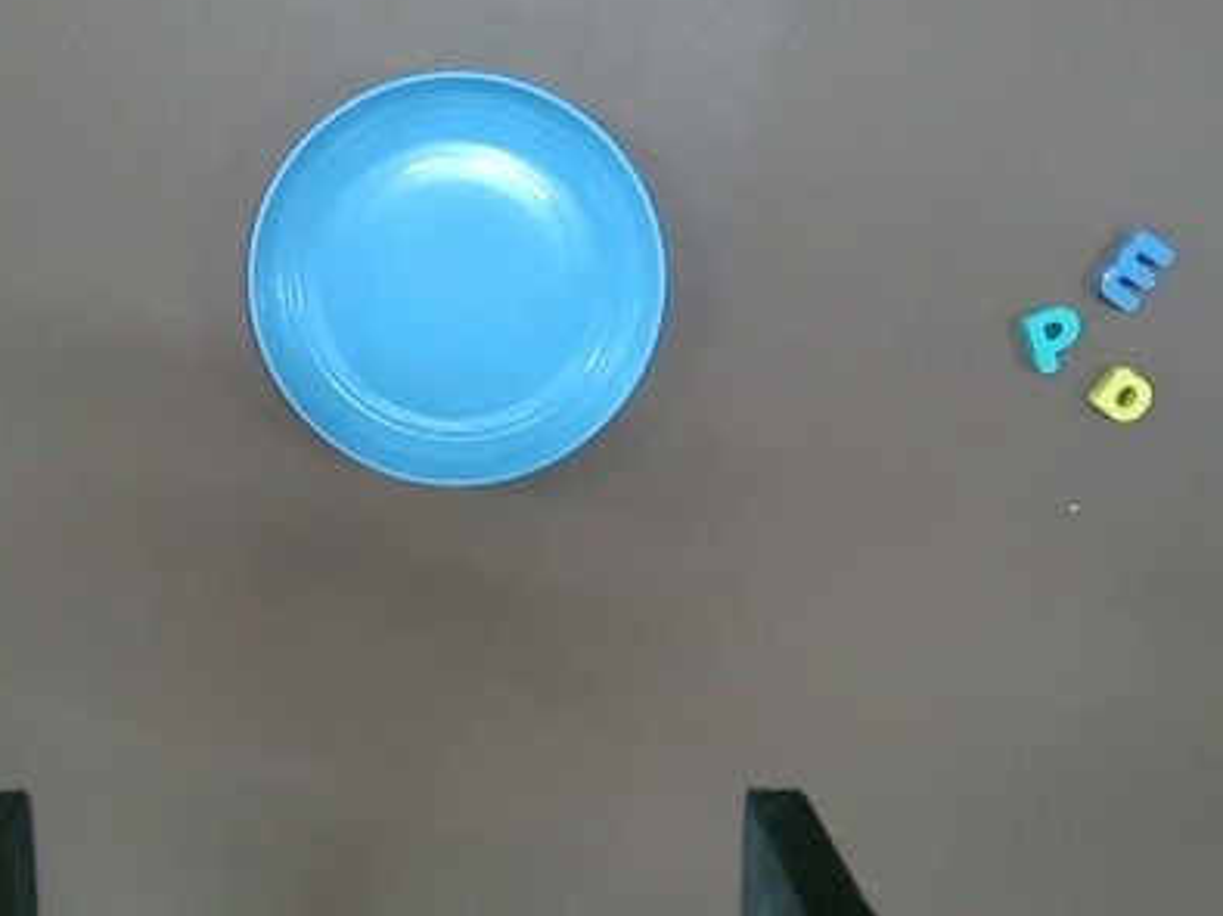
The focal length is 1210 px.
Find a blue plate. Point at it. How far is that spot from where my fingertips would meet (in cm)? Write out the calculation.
Where the fingertips would meet: at (393, 816), depth ≈ 16.4 cm
Blue plate: at (454, 237), depth ≈ 58.4 cm
Forward = object depth − fingertip depth = 58.4 − 16.4 = 42.0 cm
Right of the fingertips ≈ 0.3 cm
Down from the fingertips ≈ -12.2 cm
Total distance = √(forward² + right² + down²) = √(42.0² + 0.3² + (-12.2)²) = 43.7 cm
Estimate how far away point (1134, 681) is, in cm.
64.2
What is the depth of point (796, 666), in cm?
63.7
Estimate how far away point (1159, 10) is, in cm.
57.5
